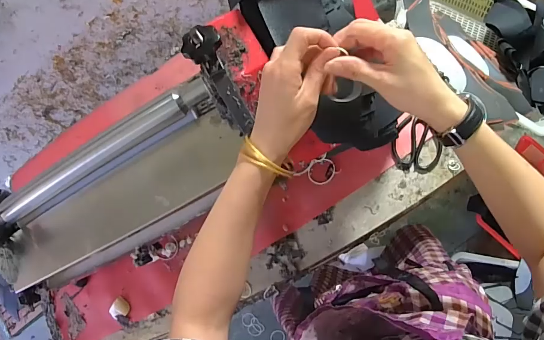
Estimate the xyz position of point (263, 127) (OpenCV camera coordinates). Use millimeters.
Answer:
(-8, -38, 331)

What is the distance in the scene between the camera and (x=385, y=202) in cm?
60.5

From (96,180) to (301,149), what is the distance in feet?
1.053

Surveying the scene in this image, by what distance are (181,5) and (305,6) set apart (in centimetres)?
62.4

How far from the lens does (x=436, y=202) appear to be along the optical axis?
4.088ft

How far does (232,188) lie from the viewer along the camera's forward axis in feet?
1.136

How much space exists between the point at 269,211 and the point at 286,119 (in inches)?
13.88

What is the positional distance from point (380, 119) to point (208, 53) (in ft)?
0.733

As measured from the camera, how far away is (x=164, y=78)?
75.4 cm

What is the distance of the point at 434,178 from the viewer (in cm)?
59.8

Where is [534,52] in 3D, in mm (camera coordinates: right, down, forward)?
(655, -268, 705)

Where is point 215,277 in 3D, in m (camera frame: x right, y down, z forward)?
(-0.054, 0.103, 0.339)

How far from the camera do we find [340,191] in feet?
2.051

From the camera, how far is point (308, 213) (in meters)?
0.625

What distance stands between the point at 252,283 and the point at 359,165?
0.913 ft

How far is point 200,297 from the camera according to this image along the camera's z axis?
1.111 ft

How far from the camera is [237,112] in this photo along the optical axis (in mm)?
431
